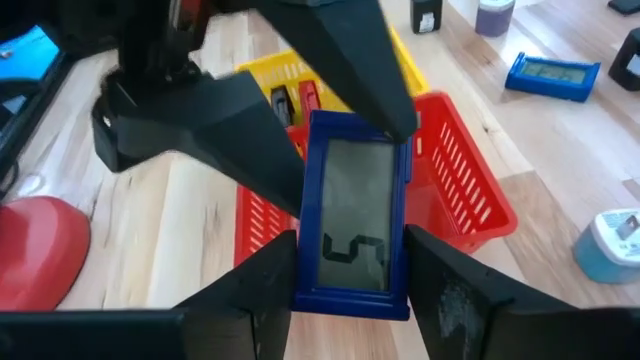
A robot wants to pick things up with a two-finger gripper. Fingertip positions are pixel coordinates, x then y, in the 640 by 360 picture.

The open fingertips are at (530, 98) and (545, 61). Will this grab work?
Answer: Yes

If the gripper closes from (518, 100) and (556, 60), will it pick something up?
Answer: Yes

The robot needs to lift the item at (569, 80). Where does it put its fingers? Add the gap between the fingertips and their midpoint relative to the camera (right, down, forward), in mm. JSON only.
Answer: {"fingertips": [[536, 106], [551, 56]], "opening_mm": 71, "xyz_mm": [198, -91, 285]}

